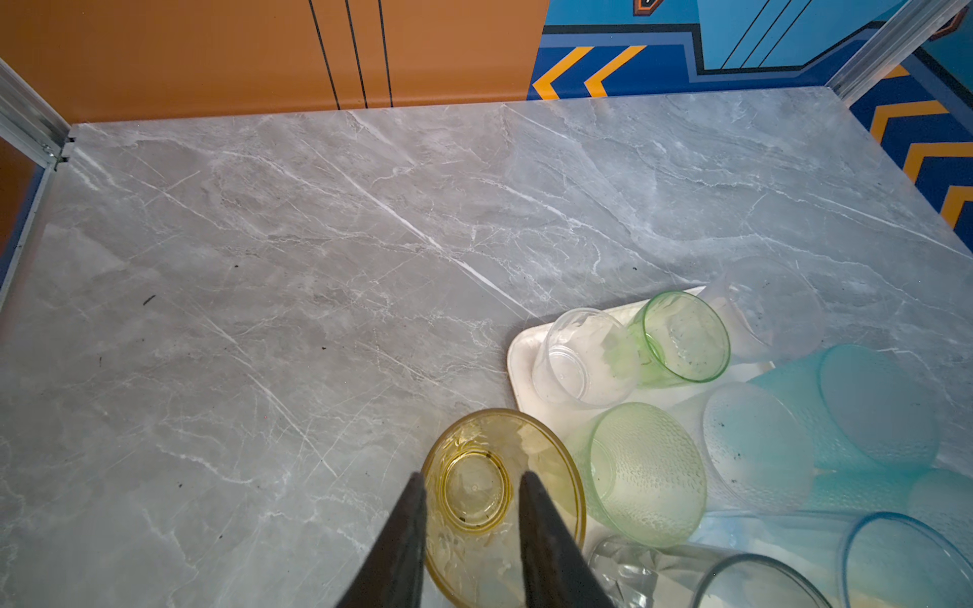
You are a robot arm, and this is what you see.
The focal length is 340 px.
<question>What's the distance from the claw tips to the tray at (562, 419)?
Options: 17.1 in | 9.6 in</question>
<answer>9.6 in</answer>
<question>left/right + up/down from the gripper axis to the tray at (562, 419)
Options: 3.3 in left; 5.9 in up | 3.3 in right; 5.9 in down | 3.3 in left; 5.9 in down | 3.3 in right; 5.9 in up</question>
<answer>3.3 in right; 5.9 in down</answer>
